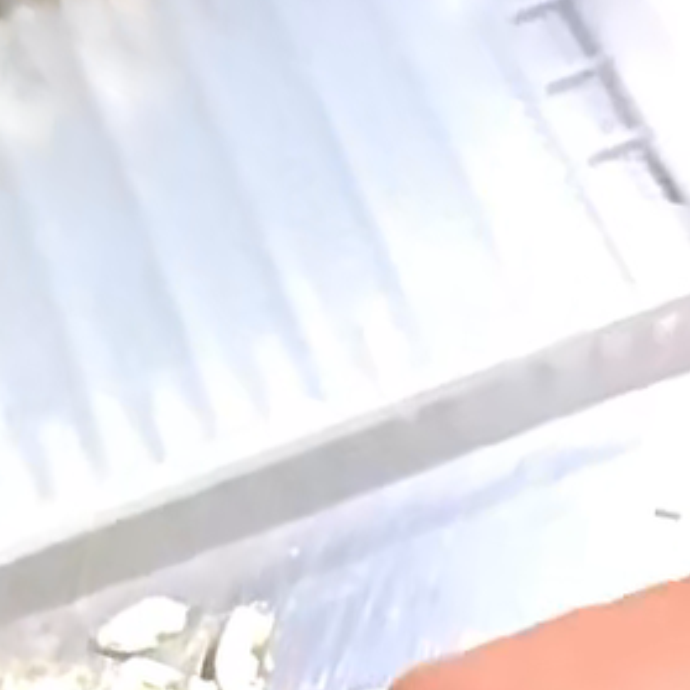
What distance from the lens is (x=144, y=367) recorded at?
0.454 metres

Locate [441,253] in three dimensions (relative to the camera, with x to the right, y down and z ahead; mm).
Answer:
(26, -25, 466)

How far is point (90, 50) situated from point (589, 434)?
0.192 m

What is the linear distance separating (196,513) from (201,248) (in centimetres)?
8.3

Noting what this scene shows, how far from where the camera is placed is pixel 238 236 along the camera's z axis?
1.560ft

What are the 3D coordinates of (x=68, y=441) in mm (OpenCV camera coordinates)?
(-71, 25, 444)

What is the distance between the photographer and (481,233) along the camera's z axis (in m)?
0.471

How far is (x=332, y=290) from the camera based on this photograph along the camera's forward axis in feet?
1.515

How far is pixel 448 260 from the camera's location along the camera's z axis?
465mm

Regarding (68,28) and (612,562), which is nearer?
(612,562)

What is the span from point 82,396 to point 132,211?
5.9cm

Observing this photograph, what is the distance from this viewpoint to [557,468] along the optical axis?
0.427m

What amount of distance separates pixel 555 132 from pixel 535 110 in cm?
1.0

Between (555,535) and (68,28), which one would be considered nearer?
(555,535)

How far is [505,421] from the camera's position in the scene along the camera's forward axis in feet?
1.412

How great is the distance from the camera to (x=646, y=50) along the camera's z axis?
496 mm

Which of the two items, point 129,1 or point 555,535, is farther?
point 129,1

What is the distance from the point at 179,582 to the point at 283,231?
106 mm

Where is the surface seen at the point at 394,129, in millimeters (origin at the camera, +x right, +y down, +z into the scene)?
(14, -61, 492)

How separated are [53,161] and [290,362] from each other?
0.097 m

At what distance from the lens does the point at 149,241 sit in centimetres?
47.6
